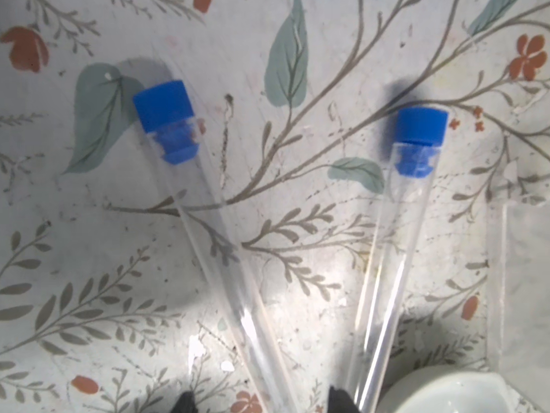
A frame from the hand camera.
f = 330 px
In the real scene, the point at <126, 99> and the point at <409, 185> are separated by 10cm, point to point.
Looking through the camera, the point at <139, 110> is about 9cm away.
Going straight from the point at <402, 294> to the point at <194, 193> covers 9cm.
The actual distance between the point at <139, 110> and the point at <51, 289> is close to 6cm.
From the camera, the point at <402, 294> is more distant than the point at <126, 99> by 3cm.
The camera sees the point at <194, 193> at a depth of 11cm.
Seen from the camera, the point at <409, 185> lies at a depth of 13cm.
